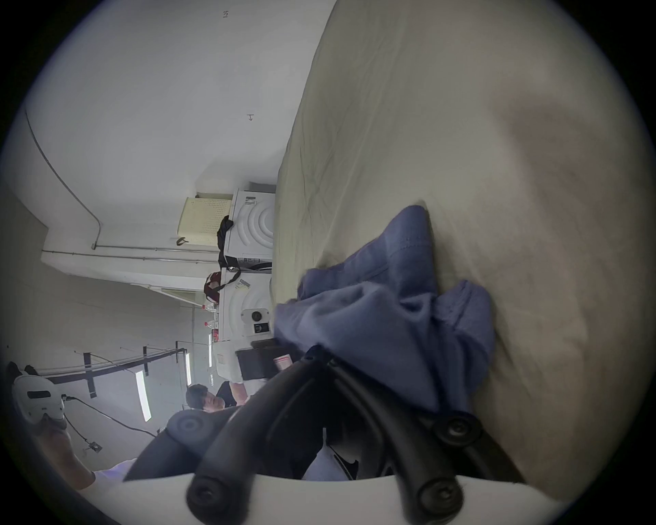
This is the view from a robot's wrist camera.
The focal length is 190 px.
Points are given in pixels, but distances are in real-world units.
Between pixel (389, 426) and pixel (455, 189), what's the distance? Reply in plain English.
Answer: Best guess: 9.2 centimeters.
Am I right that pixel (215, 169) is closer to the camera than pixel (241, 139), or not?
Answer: no
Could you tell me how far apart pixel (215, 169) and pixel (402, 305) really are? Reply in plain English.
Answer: Around 163.4 centimeters.
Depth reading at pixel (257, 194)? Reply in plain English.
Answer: It's 137.0 centimeters away.
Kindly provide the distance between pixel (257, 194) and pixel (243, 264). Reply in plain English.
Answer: My estimate is 54.4 centimeters.
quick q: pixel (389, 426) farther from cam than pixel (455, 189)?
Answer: no
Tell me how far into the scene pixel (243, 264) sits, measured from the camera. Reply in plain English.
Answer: Depth: 126.1 centimeters.
